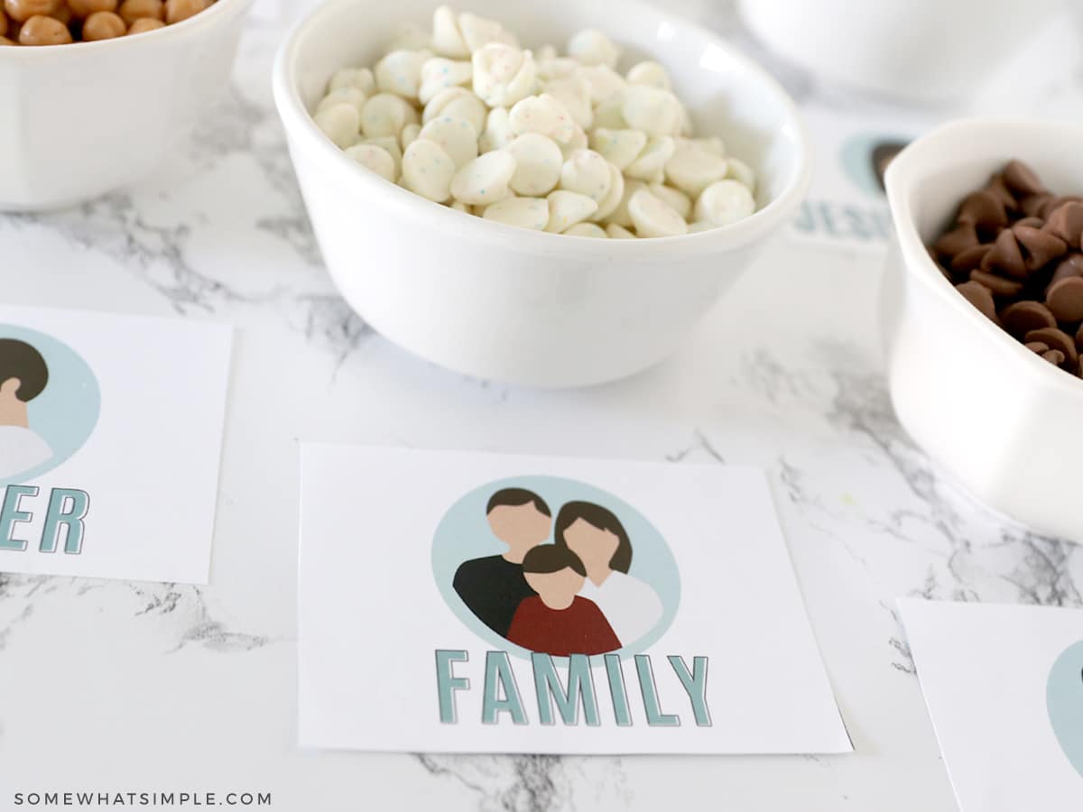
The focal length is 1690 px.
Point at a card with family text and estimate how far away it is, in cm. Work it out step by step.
Location: (549, 610)
Endpoints: (302, 579), (813, 640)
Span in the image = √((813 − 302)² + (640 − 579)²) = 515 px
Actual span ≈ 9.0 cm
Distance from the camera = focal length × actual span / span in the image = 1690 × 9.0 / 515 = 29.5 cm
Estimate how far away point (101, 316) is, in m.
0.32
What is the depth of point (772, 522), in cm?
32.2
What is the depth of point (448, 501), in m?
0.31
